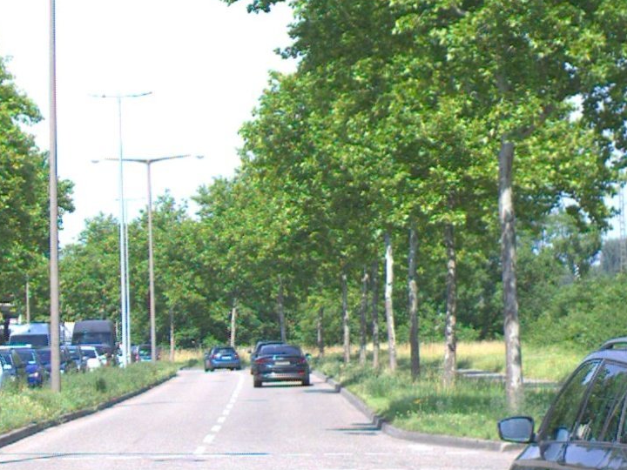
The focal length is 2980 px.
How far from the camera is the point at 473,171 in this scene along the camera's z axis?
214 feet

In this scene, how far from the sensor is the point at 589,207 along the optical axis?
68.2 m

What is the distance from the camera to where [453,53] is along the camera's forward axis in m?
54.9

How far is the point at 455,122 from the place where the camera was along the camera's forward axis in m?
65.0

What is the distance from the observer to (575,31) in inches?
1787

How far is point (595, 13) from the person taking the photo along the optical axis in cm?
4591

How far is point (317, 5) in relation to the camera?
49.2m
